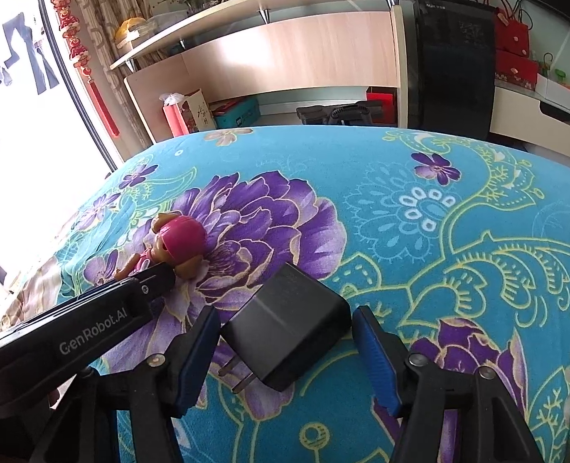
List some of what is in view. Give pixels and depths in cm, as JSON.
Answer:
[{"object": "black plug adapter", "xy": [285, 333], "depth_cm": 10.1}, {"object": "pup", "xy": [179, 246], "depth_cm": 15.3}]

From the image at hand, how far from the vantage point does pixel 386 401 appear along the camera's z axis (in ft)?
0.202

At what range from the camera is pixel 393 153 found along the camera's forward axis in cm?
21.3

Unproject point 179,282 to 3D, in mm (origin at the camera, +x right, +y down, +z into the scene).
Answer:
(-76, 36, 168)

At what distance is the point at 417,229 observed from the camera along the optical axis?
15.3cm

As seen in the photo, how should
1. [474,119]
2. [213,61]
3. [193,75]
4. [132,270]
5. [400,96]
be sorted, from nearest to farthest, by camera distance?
[132,270] < [400,96] < [474,119] < [213,61] < [193,75]

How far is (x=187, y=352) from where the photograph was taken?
73mm

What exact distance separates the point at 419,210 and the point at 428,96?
100.8 centimetres

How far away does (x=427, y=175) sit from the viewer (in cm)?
18.4

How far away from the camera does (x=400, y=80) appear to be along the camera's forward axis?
634 mm

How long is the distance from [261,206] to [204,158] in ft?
0.467

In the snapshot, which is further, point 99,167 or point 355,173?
point 99,167

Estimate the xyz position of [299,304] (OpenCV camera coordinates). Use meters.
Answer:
(0.006, 0.032, 0.108)

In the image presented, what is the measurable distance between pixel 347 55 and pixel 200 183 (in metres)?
1.136

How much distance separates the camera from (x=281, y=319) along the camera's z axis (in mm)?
106

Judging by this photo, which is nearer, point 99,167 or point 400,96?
point 400,96

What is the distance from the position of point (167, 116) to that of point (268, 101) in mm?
668

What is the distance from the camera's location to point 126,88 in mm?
1010
